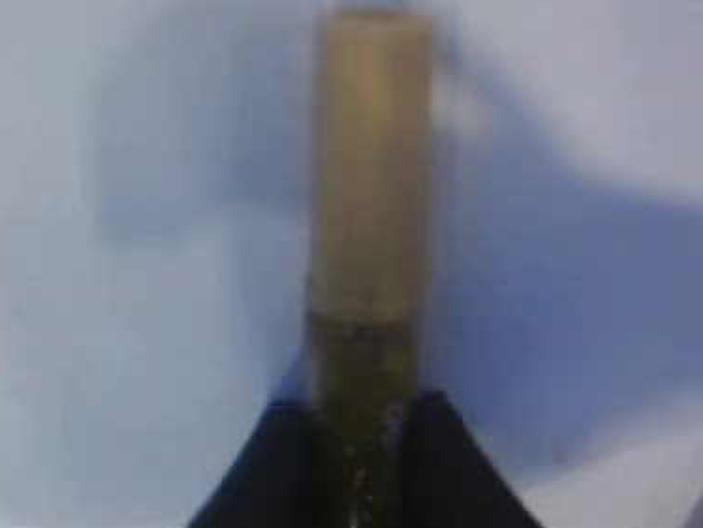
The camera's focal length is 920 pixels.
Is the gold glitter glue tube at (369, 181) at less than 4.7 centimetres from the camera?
no
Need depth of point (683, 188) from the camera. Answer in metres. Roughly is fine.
Its depth is about 0.11 metres.
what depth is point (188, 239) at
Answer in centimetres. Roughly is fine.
Close to 11 centimetres.
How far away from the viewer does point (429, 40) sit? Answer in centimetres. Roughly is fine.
Around 10 centimetres.
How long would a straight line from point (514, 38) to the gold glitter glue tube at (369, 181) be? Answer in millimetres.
Roughly 22 millimetres.
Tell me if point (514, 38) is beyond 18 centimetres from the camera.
no
